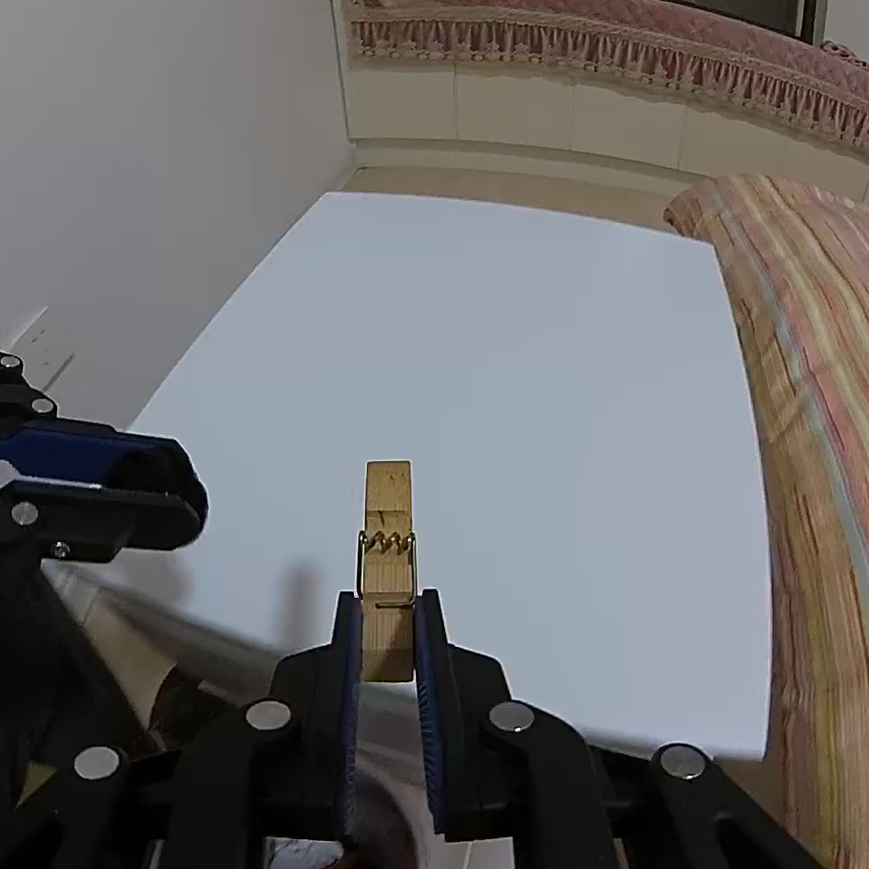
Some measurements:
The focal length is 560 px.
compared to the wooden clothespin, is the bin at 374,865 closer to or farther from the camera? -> farther
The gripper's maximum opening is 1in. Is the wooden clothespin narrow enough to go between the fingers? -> yes
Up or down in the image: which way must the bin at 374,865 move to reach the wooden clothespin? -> up
